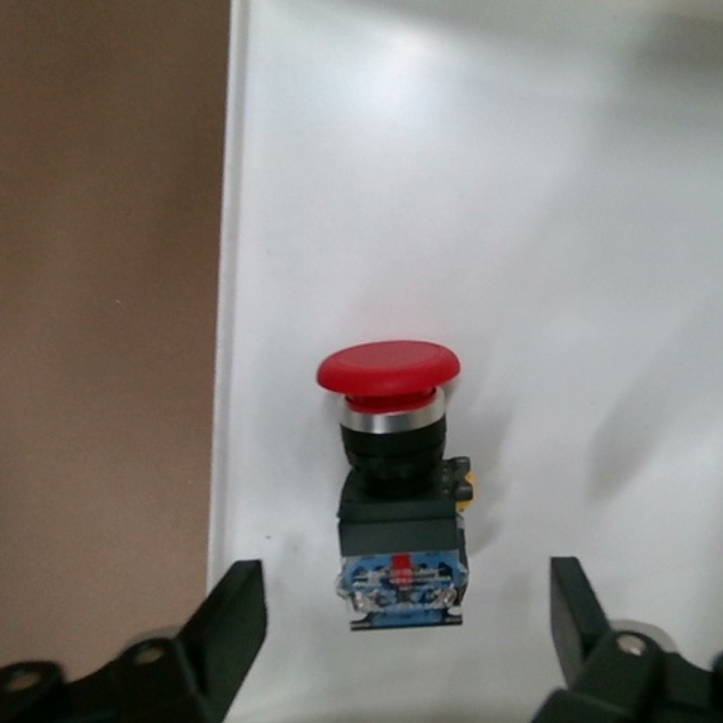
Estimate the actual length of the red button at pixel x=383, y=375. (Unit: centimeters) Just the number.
4.6

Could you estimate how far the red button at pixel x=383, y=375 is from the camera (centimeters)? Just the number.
18.3

